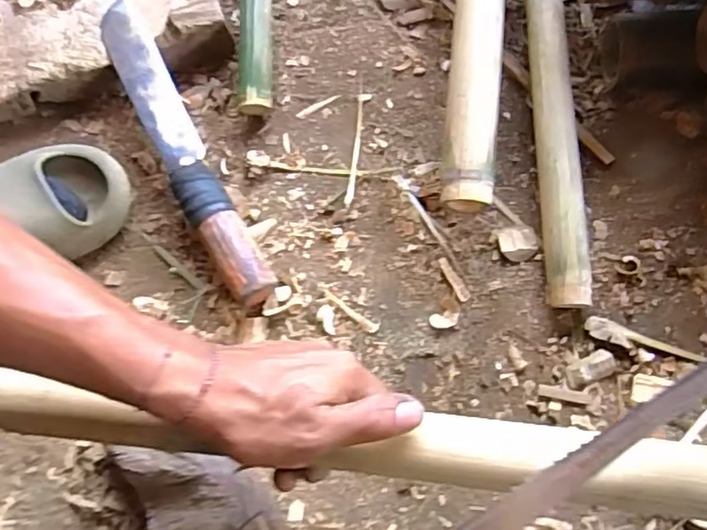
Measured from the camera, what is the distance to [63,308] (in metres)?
0.315

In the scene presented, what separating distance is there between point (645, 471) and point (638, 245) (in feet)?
0.741

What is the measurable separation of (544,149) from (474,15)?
128 mm

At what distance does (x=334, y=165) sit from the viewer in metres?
0.569

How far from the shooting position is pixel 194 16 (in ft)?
1.955

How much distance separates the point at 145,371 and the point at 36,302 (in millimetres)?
58

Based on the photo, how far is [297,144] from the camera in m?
0.585

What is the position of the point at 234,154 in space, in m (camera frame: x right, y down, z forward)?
(-0.110, -0.107, 0.597)

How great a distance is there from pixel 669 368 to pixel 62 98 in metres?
0.611

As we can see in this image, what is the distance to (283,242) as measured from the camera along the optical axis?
0.547 meters

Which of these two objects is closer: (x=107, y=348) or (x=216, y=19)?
(x=107, y=348)

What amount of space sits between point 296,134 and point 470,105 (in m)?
0.188

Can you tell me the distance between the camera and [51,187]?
0.575 m

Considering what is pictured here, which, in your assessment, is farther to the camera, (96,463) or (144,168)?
(144,168)

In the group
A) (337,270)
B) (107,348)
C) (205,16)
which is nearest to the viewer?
(107,348)

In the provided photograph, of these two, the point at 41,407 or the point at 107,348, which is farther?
the point at 41,407

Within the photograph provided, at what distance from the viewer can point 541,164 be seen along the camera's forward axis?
493 mm

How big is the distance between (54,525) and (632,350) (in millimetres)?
448

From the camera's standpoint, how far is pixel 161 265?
1.865ft

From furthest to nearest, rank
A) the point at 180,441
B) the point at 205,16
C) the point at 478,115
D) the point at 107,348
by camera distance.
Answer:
the point at 205,16
the point at 478,115
the point at 180,441
the point at 107,348

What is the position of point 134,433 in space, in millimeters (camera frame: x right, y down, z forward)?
(-124, 97, 391)

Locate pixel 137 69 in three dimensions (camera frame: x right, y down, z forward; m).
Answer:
(-0.198, -0.184, 0.595)

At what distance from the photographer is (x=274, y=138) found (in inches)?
23.33
